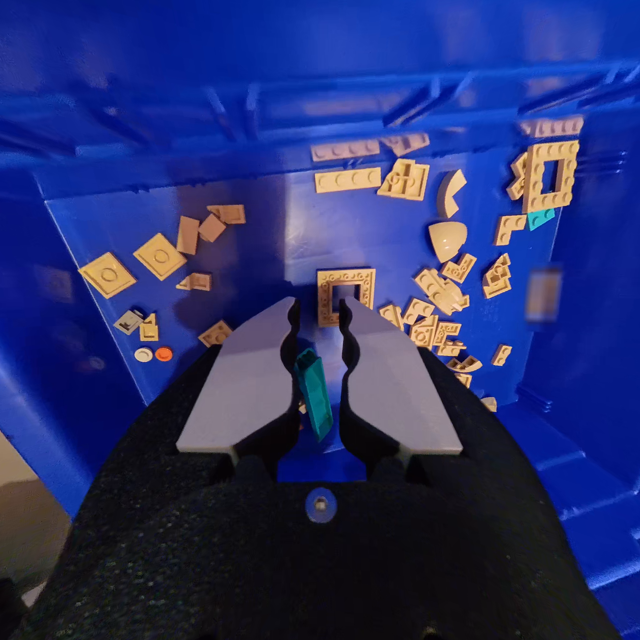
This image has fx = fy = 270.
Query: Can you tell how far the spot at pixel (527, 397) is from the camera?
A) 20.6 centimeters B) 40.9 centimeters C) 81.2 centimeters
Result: A
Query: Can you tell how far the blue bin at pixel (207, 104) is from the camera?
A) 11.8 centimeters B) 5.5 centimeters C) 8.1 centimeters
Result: B
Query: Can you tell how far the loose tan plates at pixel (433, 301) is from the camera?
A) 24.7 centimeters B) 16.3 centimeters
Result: B
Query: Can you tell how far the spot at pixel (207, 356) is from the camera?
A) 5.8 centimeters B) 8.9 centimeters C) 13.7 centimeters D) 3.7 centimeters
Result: B
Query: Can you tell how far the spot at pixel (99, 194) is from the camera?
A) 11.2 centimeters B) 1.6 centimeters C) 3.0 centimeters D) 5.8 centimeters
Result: A
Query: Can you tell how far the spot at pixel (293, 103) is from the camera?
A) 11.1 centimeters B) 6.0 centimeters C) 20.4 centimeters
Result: B
